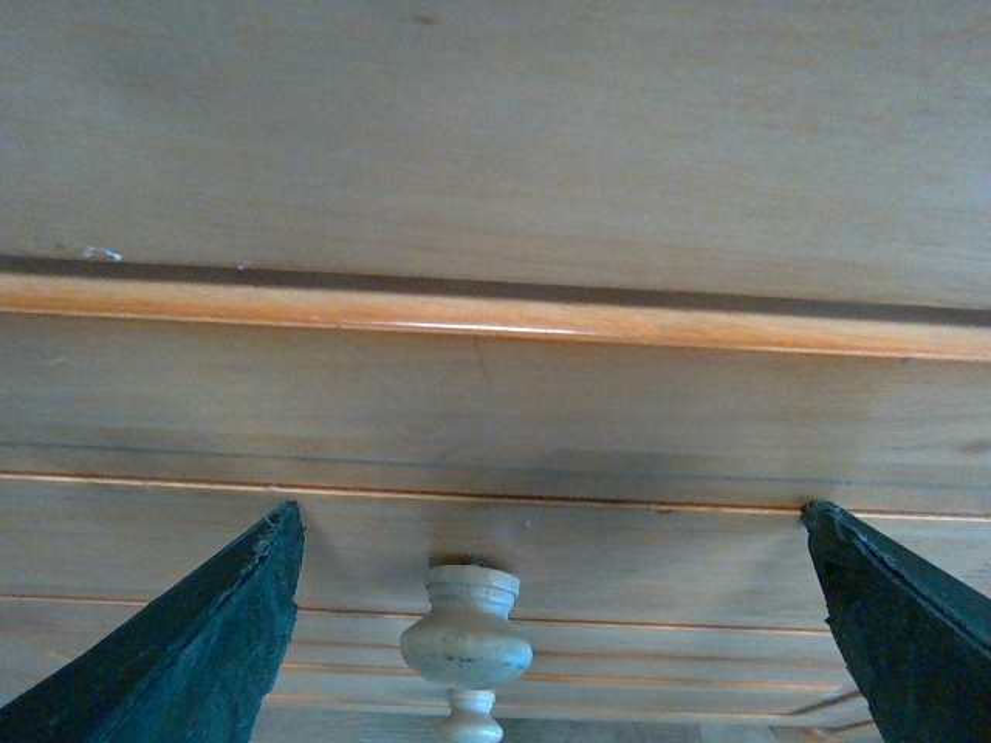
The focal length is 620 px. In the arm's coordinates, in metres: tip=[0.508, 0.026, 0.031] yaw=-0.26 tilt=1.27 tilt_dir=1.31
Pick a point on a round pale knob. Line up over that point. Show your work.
Round pale knob: pixel (466, 632)
Spot straight below the gripper: (545, 517)
Gap right in the picture ≈ -0.014 m
Gap up in the picture ≈ -0.011 m
Picture right, in the arm's axes = (cos(yaw), sin(yaw)) = (cos(-0.26), sin(-0.26)) = (0.966, -0.257)
Picture up, in the arm's axes = (-sin(yaw), cos(yaw)) = (0.257, 0.966)
Move = gap right · picture right + gap up · picture up = -0.014 · (0.966, -0.257) + (-0.011) · (0.257, 0.966) = (-0.016, -0.007) m
New position = tip + move = (0.508, 0.026) + (-0.016, -0.007) = (0.492, 0.019) m
Distance to move = √((-0.016)² + (-0.007)²) = 0.017 m
Lined up already (within 0.02 m)? 0.017 < 0.02, so yes
